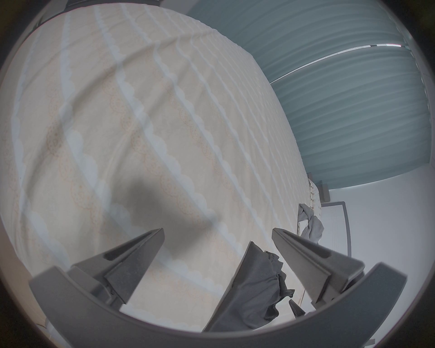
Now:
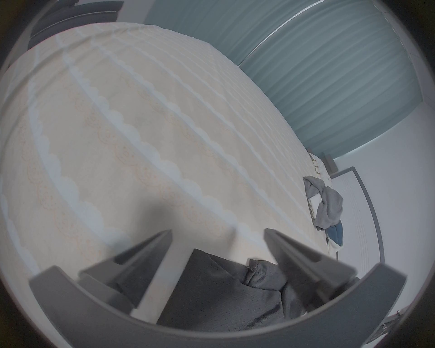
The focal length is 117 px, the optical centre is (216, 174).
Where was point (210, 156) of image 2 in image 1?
[260, 194]
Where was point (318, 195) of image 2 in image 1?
[306, 220]
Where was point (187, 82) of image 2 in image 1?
[252, 128]
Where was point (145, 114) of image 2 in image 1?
[239, 165]
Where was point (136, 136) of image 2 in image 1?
[237, 183]
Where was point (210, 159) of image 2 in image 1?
[260, 196]
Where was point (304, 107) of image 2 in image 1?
[317, 138]
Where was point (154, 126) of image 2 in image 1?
[243, 175]
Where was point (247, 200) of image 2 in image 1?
[270, 219]
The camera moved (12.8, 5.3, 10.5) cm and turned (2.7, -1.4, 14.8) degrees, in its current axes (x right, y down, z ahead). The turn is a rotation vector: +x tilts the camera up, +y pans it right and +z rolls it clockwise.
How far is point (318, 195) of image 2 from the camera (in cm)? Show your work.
Same point in image 1: (306, 220)
Lens distortion: too large to triangulate
Depth ≈ 37.0 cm
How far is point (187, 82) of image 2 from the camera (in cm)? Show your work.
Same point in image 1: (252, 128)
Lens distortion: too large to triangulate
Depth ≈ 19.3 cm
